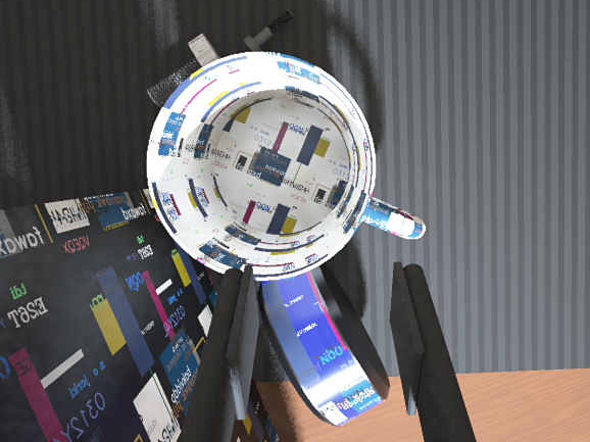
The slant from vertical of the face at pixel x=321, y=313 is 61°.
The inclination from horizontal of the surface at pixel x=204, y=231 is 89°.
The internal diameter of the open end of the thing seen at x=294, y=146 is 0.08 m.
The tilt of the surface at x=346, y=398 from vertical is 64°.
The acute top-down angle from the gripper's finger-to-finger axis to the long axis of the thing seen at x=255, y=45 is 39°.
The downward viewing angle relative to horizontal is 83°.
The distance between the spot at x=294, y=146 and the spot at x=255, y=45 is 0.06 m.
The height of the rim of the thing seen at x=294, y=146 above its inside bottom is 0.10 m.
